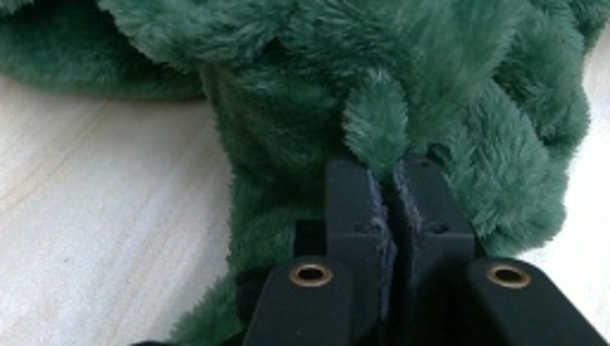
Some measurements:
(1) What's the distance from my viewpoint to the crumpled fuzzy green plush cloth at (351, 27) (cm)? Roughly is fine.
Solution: 9
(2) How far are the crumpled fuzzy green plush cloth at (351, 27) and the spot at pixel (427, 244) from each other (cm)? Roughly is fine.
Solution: 4
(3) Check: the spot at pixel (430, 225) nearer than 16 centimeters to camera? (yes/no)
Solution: yes
